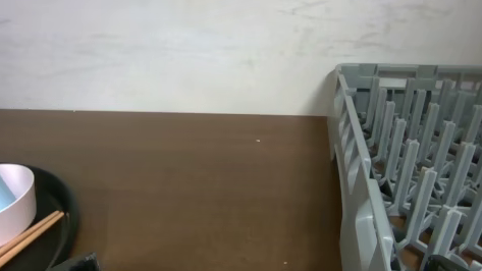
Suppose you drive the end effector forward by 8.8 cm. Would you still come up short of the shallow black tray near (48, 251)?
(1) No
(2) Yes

2

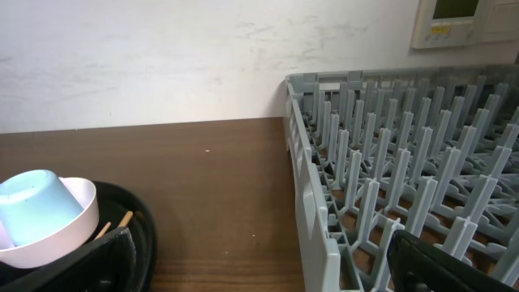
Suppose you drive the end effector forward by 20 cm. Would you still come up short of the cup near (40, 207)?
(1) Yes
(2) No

2

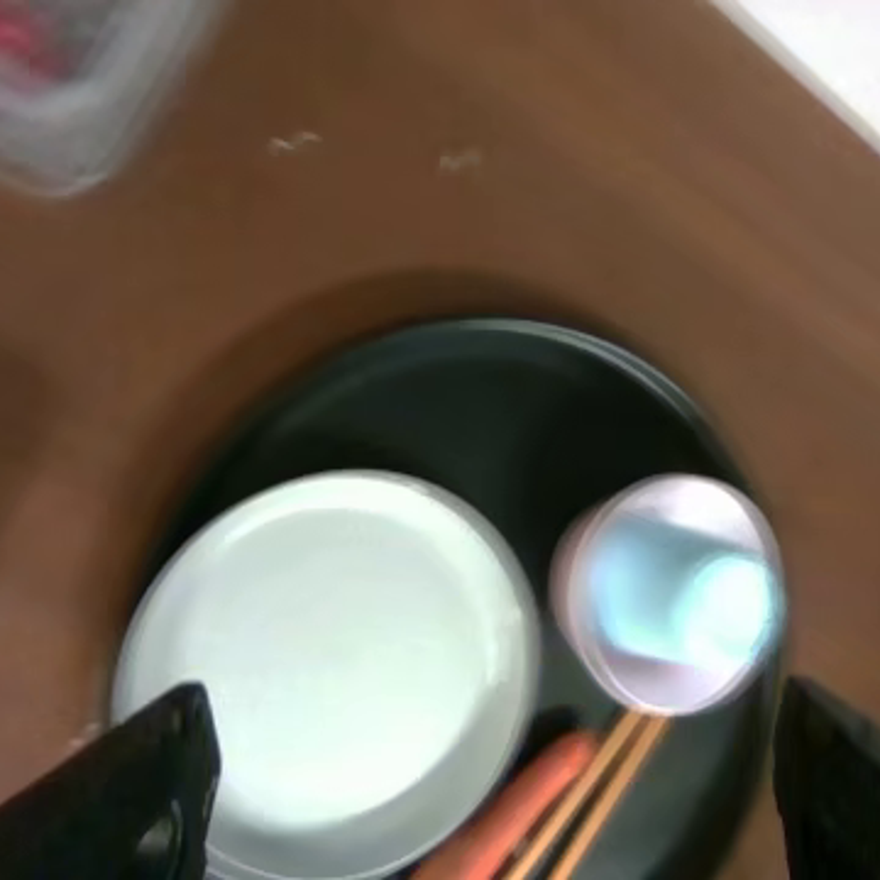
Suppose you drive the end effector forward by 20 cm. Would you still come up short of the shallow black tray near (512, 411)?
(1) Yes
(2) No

1

